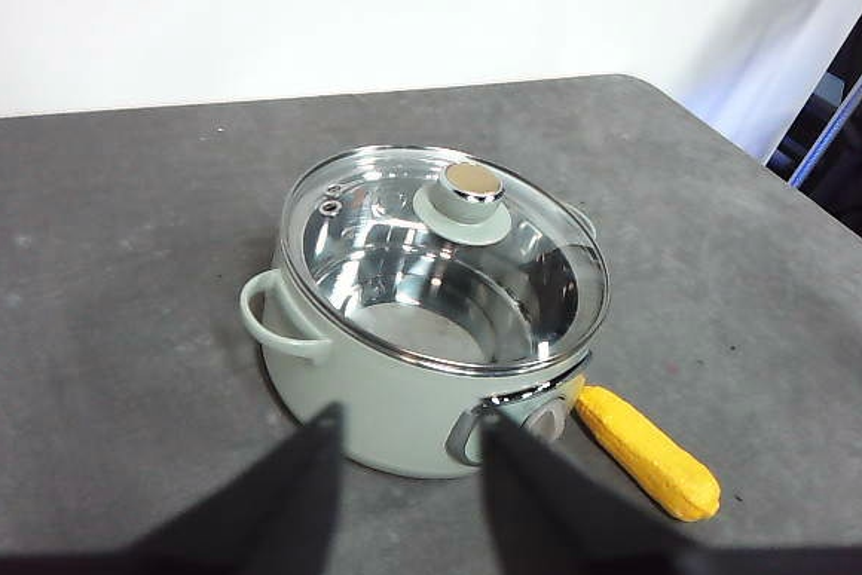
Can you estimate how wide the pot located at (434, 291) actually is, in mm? Approximately 224 millimeters.
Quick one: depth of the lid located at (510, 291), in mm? Its depth is about 560 millimeters.
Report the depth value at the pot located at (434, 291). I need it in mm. That's 591 millimeters.
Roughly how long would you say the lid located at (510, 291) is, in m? Around 0.236 meters long.
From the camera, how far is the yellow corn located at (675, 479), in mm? Roughly 498 millimeters.
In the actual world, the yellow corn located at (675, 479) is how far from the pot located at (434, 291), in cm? Around 24.0 centimeters, point to point.
